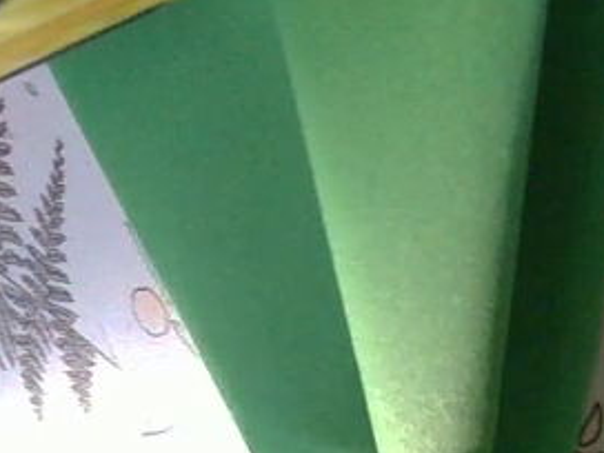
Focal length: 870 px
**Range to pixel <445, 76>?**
~7.9 cm

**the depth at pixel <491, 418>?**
~8.6 cm

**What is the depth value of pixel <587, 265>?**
~7.9 cm

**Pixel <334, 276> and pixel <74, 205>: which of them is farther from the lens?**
pixel <74, 205>

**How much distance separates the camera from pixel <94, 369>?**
~14.6 cm

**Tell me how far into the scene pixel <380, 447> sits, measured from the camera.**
~9.6 cm

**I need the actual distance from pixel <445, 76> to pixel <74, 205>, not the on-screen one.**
~7.7 cm

